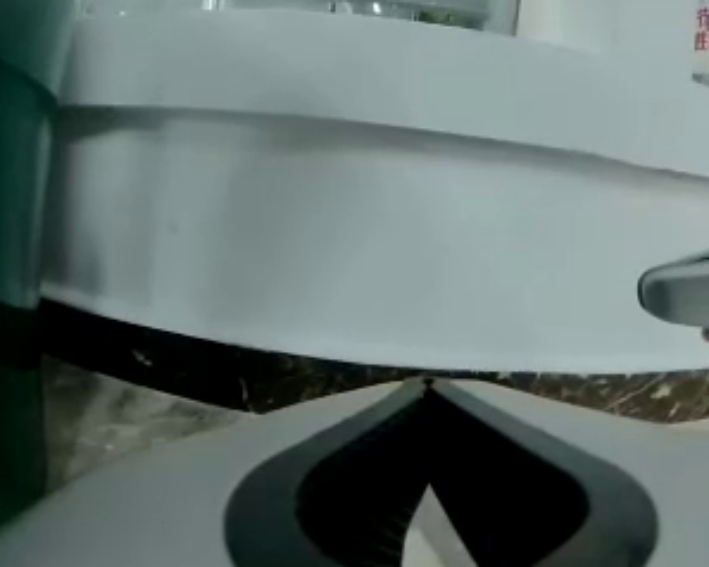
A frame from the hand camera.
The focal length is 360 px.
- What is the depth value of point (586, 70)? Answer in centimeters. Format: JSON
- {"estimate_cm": 23.2}
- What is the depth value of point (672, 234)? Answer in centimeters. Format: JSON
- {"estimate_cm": 29.4}
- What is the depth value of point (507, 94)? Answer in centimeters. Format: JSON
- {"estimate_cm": 25.4}
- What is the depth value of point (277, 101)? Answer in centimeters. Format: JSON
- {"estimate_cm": 28.5}
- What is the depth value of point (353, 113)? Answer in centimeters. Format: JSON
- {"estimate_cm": 28.0}
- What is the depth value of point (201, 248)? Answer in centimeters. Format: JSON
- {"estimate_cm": 37.2}
